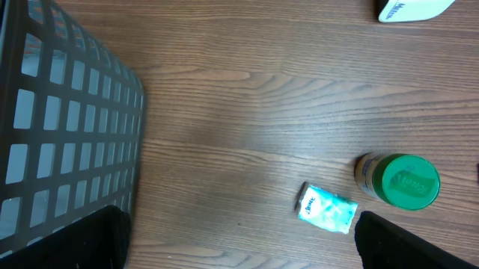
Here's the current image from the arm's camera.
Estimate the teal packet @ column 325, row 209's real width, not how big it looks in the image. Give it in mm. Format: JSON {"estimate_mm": 51}
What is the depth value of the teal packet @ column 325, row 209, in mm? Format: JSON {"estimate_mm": 343}
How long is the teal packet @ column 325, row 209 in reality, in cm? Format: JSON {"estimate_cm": 7.6}
